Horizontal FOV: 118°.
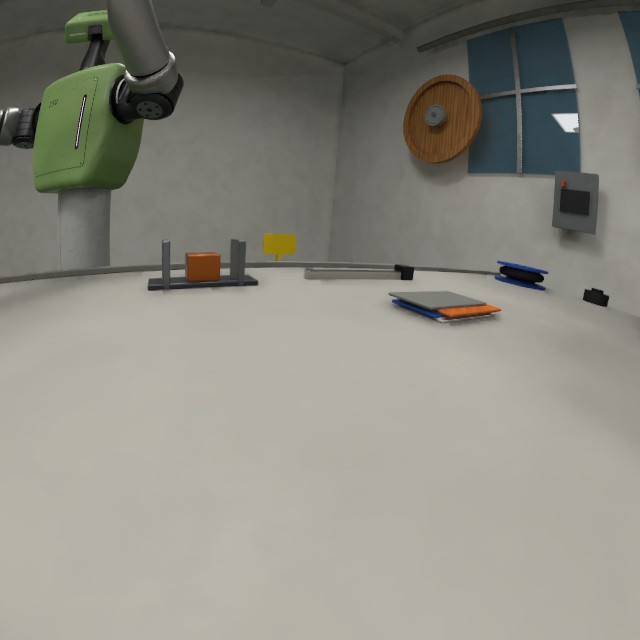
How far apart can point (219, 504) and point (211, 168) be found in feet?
17.802

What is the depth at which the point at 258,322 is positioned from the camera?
10.43 inches

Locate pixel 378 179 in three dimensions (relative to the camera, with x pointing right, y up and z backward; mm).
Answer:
(940, 2258, -4604)

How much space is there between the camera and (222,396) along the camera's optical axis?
0.479ft

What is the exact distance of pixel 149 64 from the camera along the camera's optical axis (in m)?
0.372

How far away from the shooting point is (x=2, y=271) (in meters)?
3.127

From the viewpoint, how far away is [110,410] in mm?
118

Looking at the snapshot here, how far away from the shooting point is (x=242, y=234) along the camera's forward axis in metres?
5.152

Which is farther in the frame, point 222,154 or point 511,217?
point 222,154

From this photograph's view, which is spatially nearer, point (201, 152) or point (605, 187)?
point (605, 187)

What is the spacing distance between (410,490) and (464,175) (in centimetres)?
401.6

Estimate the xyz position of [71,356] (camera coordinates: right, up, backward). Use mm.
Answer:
(-164, -24, -159)

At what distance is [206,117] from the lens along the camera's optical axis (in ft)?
13.708

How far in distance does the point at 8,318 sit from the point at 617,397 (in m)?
0.546

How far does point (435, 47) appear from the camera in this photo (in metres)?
3.063

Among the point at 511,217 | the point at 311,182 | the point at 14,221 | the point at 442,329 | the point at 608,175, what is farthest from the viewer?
the point at 311,182

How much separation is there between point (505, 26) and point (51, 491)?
4.770 metres

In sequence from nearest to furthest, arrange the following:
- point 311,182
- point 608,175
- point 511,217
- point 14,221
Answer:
point 608,175
point 511,217
point 14,221
point 311,182

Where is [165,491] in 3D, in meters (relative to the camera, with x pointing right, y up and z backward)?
(-0.051, -0.056, -0.083)

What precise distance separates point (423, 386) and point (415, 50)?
5.467m

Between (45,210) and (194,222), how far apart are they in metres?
2.612

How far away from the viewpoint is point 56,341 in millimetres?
176
